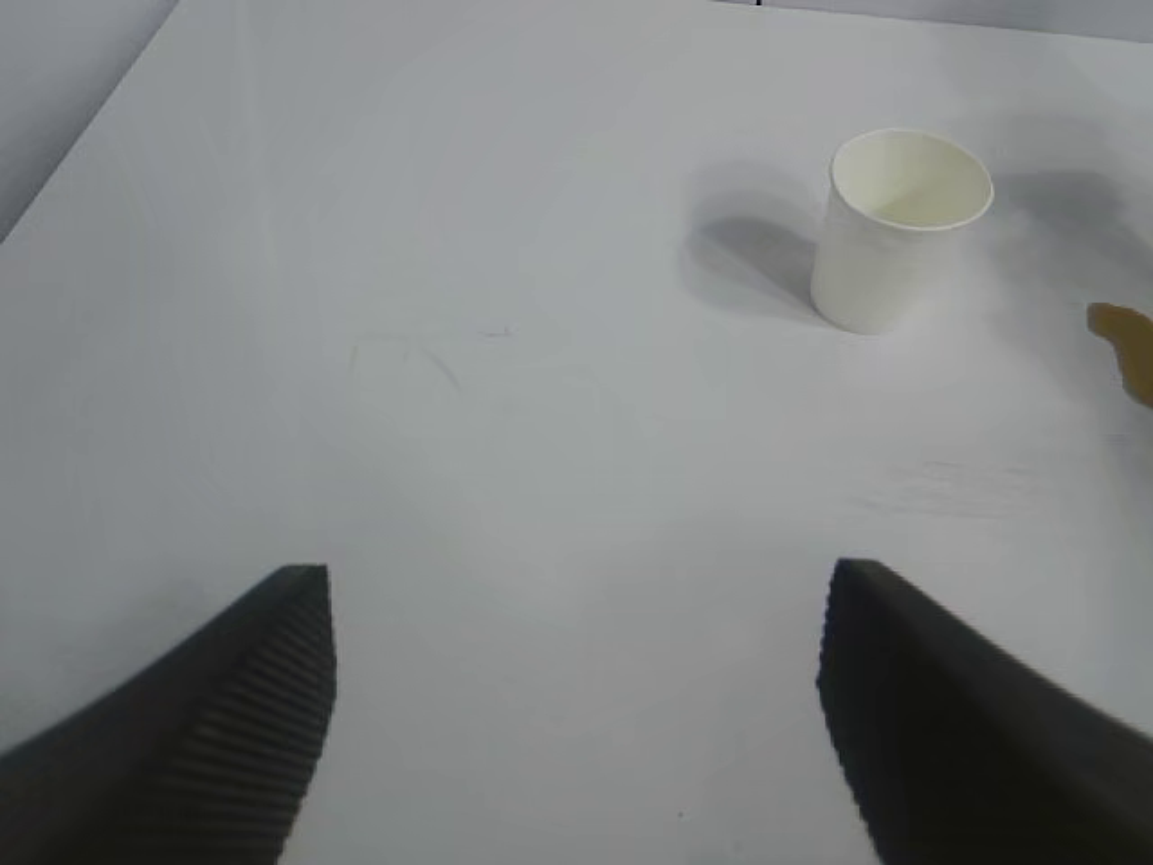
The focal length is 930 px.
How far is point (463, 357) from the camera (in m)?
0.46
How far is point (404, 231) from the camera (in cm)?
51.2
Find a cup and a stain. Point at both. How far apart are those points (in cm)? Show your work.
Cup: pixel (910, 188), depth ≈ 46.4 cm
Stain: pixel (1123, 325), depth ≈ 48.2 cm
Offset across the image ≈ 13.3 cm
Depth offset = 48.2 - 46.4 = 1.8 cm
Distance = √(offset across the image² + depth offset²) = √(13.3² + 1.8²) = 13.4 cm
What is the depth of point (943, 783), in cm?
9.0
